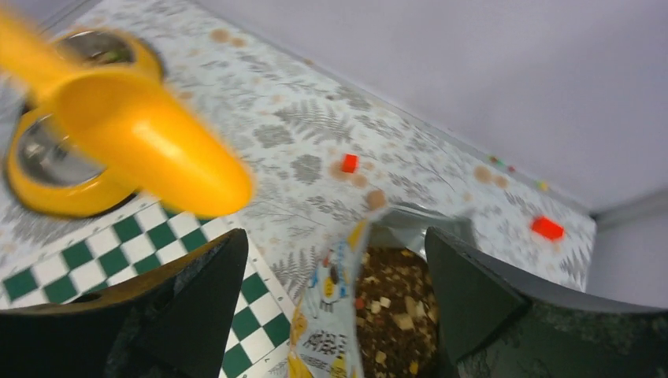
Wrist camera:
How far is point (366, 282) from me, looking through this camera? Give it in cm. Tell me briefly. It's about 44.3 centimetres away.
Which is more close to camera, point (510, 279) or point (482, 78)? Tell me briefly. Point (510, 279) sits closer.
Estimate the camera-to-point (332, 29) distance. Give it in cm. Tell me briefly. The camera is 63.9 centimetres from point (332, 29).
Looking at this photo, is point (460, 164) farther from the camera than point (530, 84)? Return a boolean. True
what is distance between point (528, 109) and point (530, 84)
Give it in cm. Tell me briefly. They're about 5.2 centimetres apart.
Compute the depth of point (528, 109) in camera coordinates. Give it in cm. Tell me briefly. Around 58.6 centimetres.
